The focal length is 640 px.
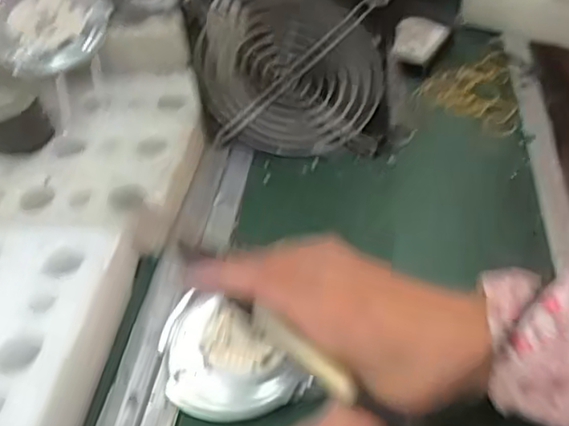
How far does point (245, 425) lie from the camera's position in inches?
13.84

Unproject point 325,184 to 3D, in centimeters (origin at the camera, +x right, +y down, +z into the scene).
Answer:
(3.2, -2.2, 49.8)

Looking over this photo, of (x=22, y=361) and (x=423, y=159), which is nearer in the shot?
(x=22, y=361)

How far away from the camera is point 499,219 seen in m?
0.443

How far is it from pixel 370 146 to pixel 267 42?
0.385 ft

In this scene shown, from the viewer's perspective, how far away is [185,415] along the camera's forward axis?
363 millimetres

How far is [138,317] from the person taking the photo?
15.70 inches

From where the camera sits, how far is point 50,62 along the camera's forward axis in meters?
0.561

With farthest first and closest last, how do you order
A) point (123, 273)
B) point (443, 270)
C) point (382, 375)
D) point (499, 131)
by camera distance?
point (499, 131) → point (443, 270) → point (123, 273) → point (382, 375)

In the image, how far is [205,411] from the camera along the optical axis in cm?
36.2

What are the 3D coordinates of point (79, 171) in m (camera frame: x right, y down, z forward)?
(-0.157, -0.033, 0.503)

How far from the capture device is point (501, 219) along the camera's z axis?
1.451 ft

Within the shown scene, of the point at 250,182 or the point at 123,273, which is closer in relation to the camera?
the point at 123,273

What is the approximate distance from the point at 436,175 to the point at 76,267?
26.5cm

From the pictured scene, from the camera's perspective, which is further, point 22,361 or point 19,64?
point 19,64

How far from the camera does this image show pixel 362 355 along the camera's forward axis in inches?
11.65

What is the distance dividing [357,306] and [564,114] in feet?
1.899

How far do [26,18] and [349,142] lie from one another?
32.3 centimetres

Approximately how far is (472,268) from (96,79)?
354mm

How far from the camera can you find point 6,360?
37.4 centimetres

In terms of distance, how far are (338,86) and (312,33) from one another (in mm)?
45

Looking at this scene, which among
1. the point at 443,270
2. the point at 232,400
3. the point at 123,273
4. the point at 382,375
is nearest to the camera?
the point at 382,375

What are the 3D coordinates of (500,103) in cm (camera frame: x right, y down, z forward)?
(18.5, -9.4, 53.1)
